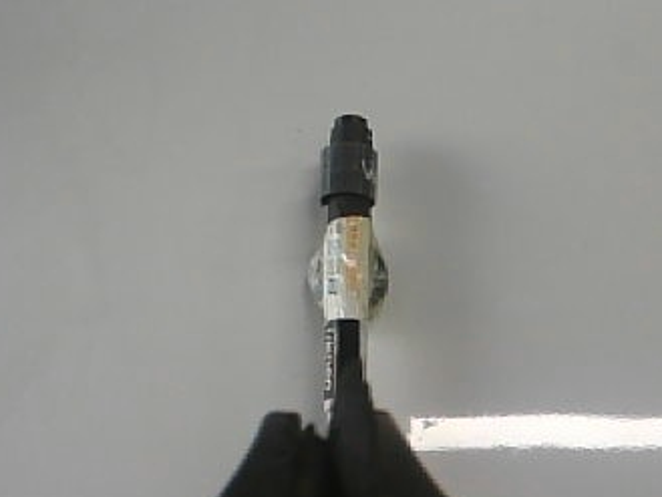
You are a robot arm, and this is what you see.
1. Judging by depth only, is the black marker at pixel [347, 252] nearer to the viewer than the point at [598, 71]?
yes
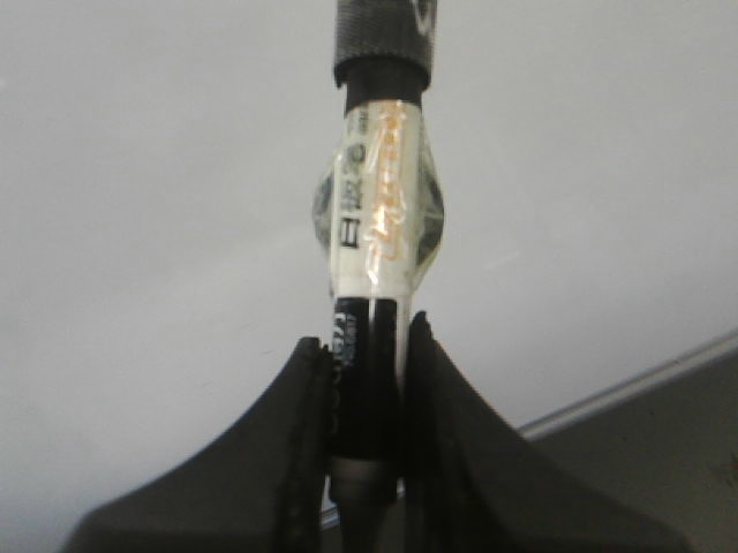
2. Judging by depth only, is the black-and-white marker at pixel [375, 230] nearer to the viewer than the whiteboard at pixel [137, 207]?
yes
